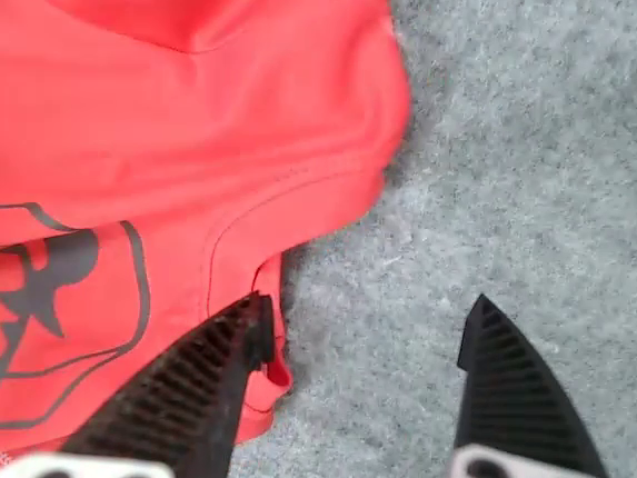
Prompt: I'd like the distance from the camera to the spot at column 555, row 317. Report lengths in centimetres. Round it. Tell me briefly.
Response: 22 centimeters from the camera.

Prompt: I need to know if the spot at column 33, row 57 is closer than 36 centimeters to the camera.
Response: yes

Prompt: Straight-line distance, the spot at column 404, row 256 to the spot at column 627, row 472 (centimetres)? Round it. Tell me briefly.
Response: About 16 centimeters.

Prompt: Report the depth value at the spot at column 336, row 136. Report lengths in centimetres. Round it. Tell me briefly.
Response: 18 centimeters or so.

